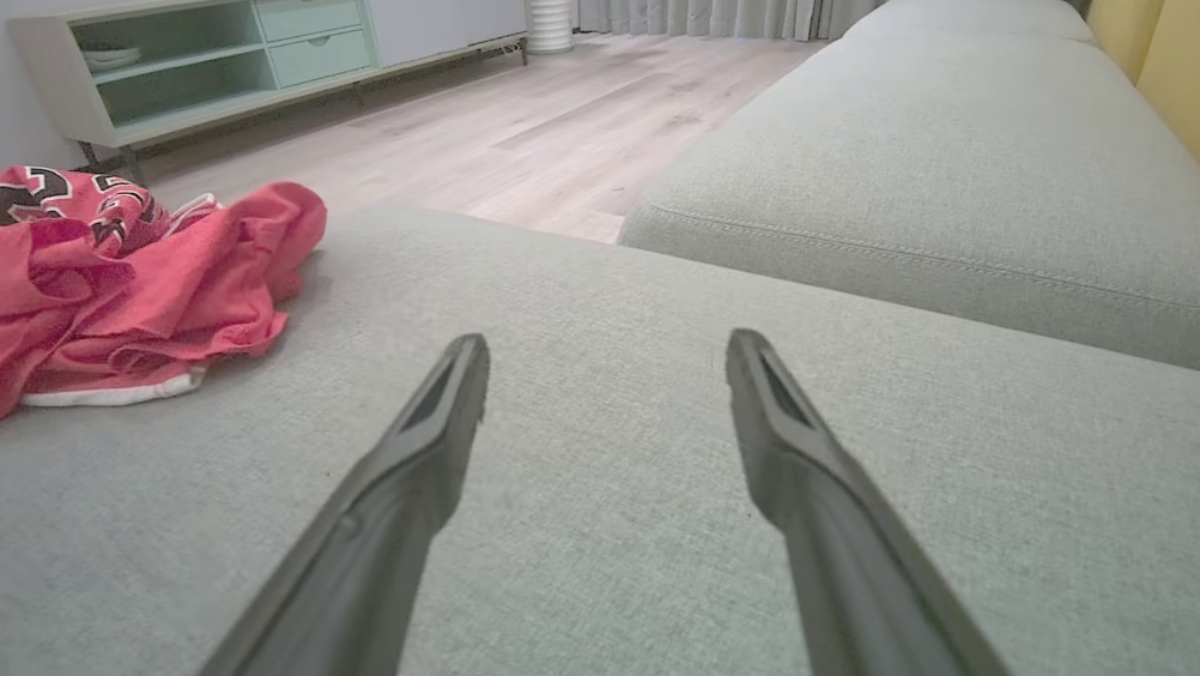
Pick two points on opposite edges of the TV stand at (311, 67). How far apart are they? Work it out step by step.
True span ≈ 201.9 cm
Endpoints: (41, 104), (524, 39)
Span in pixels = sqrt((524 - 41)^2 + (104 - 39)^2) = 487 px
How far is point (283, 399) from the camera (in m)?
0.300
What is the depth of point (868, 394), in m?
0.274
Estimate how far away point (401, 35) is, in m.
2.431
